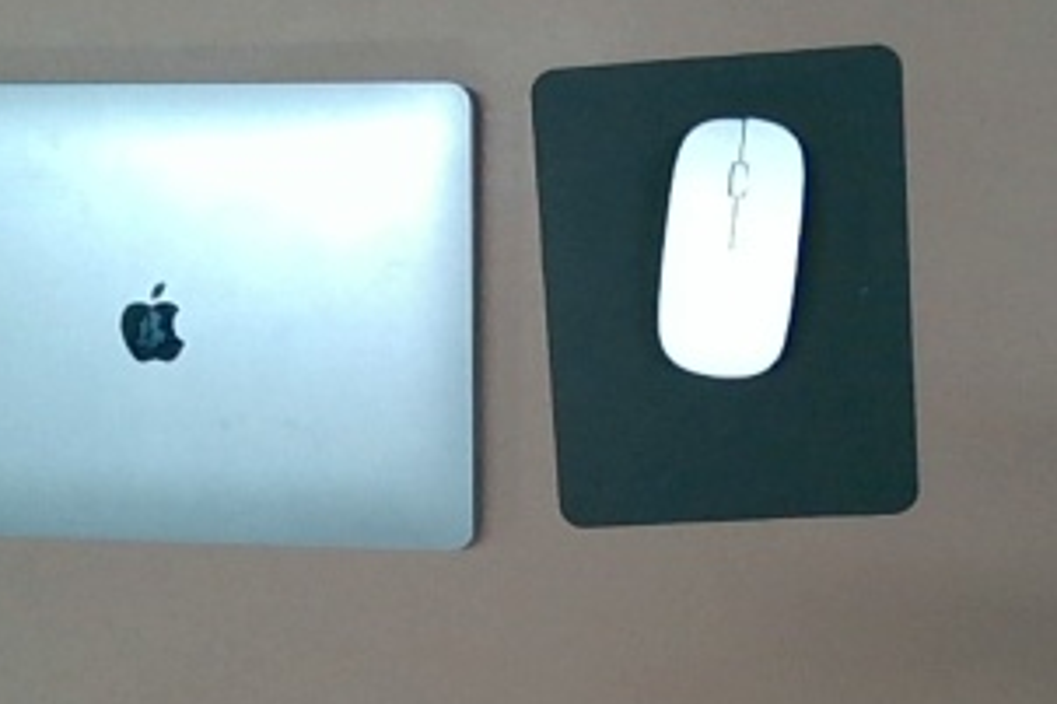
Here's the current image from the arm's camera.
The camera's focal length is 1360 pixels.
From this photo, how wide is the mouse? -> about 0.061 m
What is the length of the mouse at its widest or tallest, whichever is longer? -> about 0.112 m
